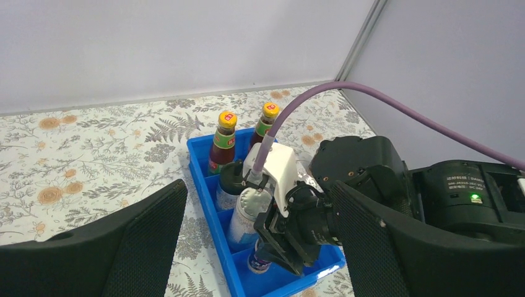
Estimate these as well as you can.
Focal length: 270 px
[INFO] end effector tip to the blue tray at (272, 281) distance: 415mm.
[INFO] required lateral move for the silver-lidded jar at (254, 200): Left.
[INFO] the silver-lidded jar at (254, 200) forward separation from the fingertips along the gripper's axis: 131mm.
